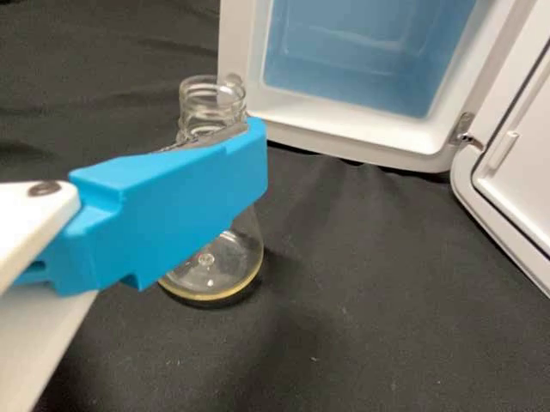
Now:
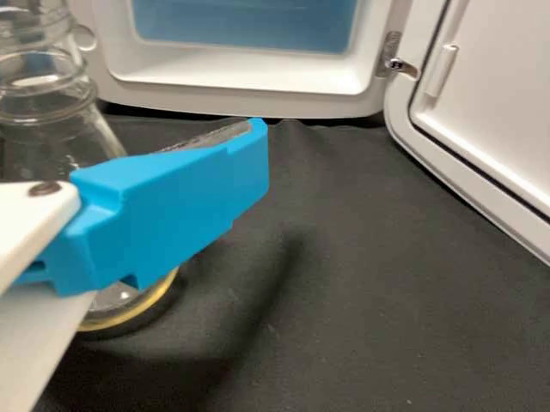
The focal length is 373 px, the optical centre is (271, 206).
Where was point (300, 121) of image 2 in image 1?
[379, 167]
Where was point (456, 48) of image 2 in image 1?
[517, 135]
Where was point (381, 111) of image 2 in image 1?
[448, 171]
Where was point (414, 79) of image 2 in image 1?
[480, 152]
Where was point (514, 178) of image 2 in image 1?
out of view
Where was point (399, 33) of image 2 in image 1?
[472, 114]
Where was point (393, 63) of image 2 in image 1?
[463, 137]
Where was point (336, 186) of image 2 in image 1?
[402, 223]
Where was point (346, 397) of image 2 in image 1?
[393, 368]
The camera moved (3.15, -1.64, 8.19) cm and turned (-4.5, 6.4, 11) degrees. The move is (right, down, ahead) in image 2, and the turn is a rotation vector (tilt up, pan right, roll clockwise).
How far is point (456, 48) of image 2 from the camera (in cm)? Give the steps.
Match in image 1: (517, 135)
Lens distortion: small
Corrected for the turn = (517, 135) rotated by (4.5, -6.4, -11) degrees = (446, 69)
Parallax in y = 69 - 48 = 21 px
Pixels from centre = 69 - 206 = -137 px
Depth = (focal length * move down - pixels from centre * move ahead) / parallax = (373 * (-1.64) - (-137) * 8.19) / 21 = (-611.72 - (-1122.03)) / 21 = 510.31 / 21 = 24.3 cm
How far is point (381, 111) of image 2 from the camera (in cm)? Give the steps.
Match in image 1: (448, 171)
Lens distortion: small
Corrected for the turn = (448, 171) rotated by (4.5, -6.4, -11) degrees = (389, 115)
Parallax in x = 389 - 381 = 8 px, too small to triangulate
Depth ~ 32.5 cm
